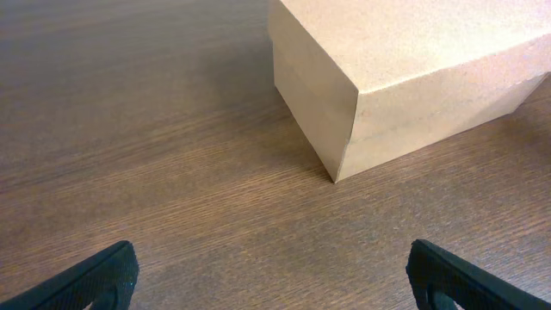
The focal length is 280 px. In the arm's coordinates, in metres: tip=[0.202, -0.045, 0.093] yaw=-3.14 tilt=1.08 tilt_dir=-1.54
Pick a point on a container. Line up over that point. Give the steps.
Container: at (405, 77)
Where the gripper would land: (281, 302)
Error right in the picture ≈ 0.070 m
Error up in the picture ≈ 0.096 m
Picture right, in the arm's axes = (cos(yaw), sin(yaw)) = (cos(-3.14), sin(-3.14)) = (-1.000, -0.002)
Picture up, in the arm's axes = (-sin(yaw), cos(yaw)) = (0.002, -1.000)
Move = error right × picture right + error up × picture up = 0.070 × (-1.000, -0.002) + 0.096 × (0.002, -1.000) = (-0.070, -0.096) m
New position = tip + move = (0.202, -0.045) + (-0.070, -0.096) = (0.132, -0.141) m
Distance to move = √((-0.070)² + (-0.096)²) = 0.119 m
Lined up before the move (within 0.02 m)? 0.119 ≥ 0.02, so no
